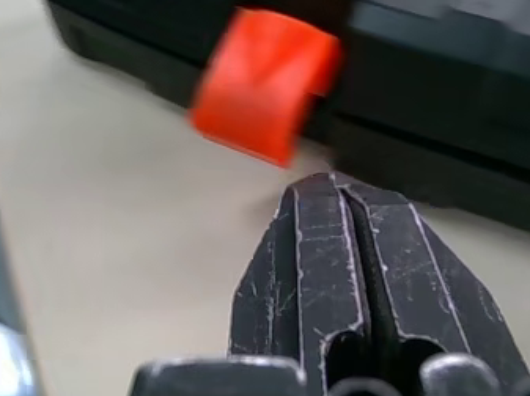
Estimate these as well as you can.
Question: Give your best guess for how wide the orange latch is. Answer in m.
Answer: Probably around 0.029 metres.

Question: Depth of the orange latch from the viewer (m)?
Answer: Maybe 0.160 metres.

